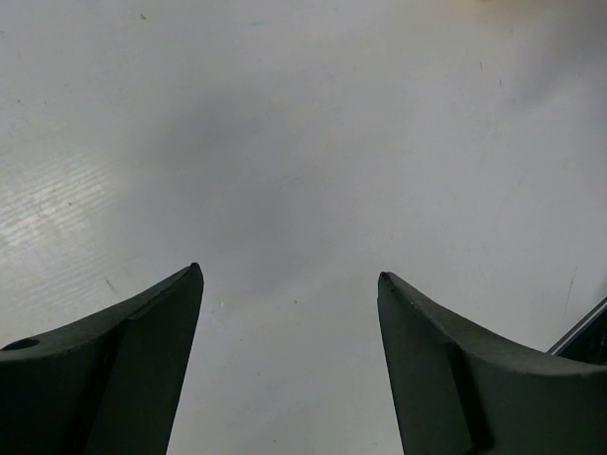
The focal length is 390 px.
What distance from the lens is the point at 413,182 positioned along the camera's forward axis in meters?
0.41

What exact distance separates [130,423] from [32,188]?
254 mm

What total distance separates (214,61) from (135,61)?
2.39 inches

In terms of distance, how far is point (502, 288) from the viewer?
49.0 centimetres

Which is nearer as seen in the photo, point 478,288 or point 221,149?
point 221,149

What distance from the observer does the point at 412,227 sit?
420 millimetres

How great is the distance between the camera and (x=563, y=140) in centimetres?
50.5

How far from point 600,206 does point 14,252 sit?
0.70m

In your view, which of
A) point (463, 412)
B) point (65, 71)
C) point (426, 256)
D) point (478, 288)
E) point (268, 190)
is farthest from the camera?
point (478, 288)

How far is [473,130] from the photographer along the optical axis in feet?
1.44

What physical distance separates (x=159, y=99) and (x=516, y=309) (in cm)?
48.9

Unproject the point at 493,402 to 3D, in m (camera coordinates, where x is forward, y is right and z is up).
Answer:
(0.059, 0.030, -0.027)

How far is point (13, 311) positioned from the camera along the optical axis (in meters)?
0.28

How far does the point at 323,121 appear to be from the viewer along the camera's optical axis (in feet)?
1.19

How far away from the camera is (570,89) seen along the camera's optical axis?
19.65 inches

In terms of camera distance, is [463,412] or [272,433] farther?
[272,433]

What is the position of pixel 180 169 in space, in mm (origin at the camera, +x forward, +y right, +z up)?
(317, -101, 48)

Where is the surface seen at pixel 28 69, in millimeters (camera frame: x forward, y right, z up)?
(269, -191, 110)

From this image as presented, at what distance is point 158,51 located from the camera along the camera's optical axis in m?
0.30

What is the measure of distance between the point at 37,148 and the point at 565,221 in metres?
0.61

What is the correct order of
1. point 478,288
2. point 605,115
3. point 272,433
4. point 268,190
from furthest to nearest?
point 605,115 → point 478,288 → point 272,433 → point 268,190

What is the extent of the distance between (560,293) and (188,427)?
51.3 cm

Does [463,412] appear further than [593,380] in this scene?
Yes
